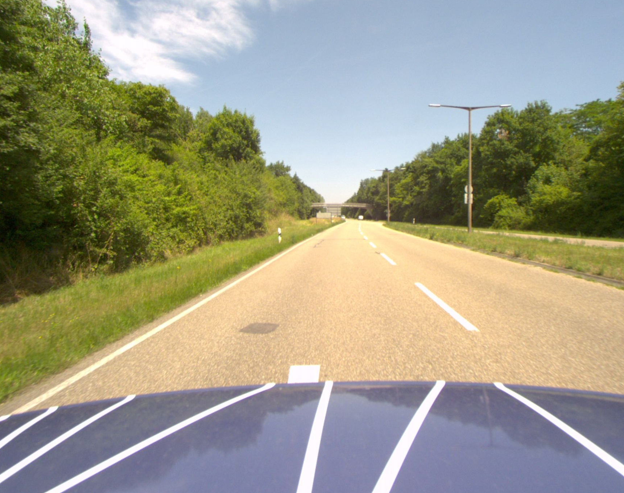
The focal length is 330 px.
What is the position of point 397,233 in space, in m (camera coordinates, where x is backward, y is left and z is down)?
(-29.77, -7.87, -1.27)

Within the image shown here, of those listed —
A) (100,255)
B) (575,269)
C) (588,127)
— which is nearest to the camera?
(575,269)

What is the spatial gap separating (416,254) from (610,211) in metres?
23.3

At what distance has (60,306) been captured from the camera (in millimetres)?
6875

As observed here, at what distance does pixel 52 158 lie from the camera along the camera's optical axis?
23.4ft

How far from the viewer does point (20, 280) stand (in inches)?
331

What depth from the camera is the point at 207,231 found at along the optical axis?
18264 millimetres

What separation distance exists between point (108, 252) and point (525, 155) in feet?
150

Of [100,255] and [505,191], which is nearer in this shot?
[100,255]

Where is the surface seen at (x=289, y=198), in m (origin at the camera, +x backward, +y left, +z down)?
(-52.66, 3.36, -7.85)

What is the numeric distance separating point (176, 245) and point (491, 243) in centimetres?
1478

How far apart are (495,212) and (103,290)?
137 feet

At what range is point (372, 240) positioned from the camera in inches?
866

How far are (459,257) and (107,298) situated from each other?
1129 centimetres

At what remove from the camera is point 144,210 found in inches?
534

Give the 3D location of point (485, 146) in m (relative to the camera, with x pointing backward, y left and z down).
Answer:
(-42.39, -23.62, -13.62)

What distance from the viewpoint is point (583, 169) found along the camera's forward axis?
99.9 ft

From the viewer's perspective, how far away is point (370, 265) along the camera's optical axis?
1112 cm

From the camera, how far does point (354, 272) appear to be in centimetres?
995

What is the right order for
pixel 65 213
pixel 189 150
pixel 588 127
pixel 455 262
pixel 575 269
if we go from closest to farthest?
1. pixel 575 269
2. pixel 65 213
3. pixel 455 262
4. pixel 189 150
5. pixel 588 127

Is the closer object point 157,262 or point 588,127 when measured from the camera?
point 157,262

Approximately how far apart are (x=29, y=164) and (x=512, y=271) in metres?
11.9

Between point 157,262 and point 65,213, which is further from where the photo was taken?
point 157,262
